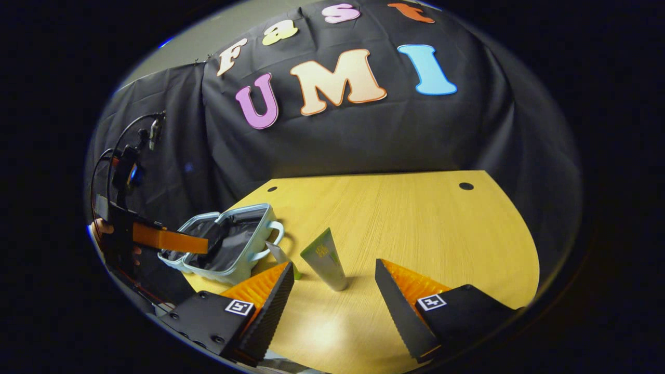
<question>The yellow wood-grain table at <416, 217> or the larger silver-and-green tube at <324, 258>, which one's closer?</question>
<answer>the larger silver-and-green tube</answer>
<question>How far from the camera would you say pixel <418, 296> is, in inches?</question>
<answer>The depth is 3.0 in.</answer>
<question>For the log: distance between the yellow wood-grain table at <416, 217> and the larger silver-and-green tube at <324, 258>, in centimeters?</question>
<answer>I get 29.6 cm.</answer>
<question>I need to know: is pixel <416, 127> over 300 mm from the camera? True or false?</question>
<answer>true</answer>
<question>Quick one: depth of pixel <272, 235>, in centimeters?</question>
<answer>Estimated at 47.7 cm.</answer>
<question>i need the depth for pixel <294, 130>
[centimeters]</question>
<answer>Maybe 73.5 cm.</answer>
